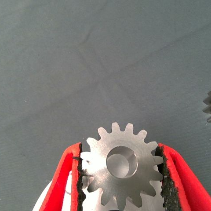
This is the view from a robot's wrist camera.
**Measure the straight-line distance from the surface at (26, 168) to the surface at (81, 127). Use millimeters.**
Best guess: 61 mm.

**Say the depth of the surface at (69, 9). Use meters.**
Close to 0.223 m.

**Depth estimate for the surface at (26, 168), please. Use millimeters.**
Somewhere near 150 mm.

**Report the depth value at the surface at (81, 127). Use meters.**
I'd estimate 0.164 m.

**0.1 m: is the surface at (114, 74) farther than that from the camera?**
Yes.

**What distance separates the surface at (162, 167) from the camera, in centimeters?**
Looks like 8.2 cm.

